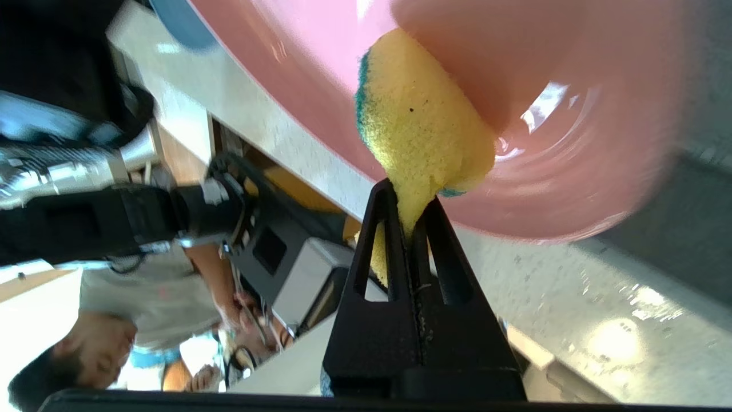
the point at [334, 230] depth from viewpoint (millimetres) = 495
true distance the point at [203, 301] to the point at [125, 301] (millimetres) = 224
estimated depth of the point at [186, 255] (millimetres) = 1178
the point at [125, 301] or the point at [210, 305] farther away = point at [210, 305]
